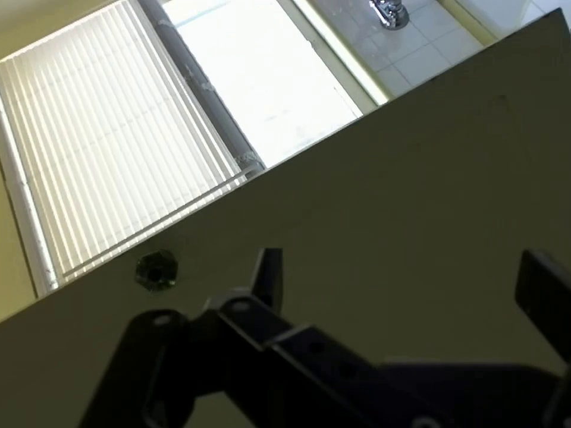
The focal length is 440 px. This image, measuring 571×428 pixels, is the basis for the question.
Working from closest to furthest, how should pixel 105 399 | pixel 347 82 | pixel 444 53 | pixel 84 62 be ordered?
pixel 105 399 → pixel 444 53 → pixel 347 82 → pixel 84 62

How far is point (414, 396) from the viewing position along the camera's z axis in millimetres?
74

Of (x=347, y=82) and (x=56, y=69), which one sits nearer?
(x=347, y=82)

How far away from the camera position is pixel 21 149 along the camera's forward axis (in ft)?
3.762

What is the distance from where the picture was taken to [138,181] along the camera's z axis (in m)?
1.043

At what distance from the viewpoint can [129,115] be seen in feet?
3.701

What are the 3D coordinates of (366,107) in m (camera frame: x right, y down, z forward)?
(0.201, -0.264, 1.072)

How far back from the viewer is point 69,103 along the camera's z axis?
1.180 meters

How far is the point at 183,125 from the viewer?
3.556 feet

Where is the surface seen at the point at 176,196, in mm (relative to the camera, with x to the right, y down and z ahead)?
(-244, -40, 1007)

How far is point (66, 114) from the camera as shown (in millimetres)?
1166

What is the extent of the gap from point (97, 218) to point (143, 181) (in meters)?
0.131

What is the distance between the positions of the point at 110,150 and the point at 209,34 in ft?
1.474

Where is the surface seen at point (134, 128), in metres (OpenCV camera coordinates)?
(-0.372, -0.213, 1.108)

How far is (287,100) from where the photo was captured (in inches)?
44.36

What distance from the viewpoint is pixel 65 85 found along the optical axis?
1.208 metres

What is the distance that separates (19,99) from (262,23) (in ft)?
2.251

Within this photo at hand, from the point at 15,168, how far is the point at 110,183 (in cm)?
26.1

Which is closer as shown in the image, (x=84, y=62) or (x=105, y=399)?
(x=105, y=399)

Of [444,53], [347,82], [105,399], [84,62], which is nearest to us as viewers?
[105,399]

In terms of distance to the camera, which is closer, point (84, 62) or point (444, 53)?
point (444, 53)

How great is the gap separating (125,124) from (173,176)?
21.6 centimetres

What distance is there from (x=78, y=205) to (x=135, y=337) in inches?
41.09
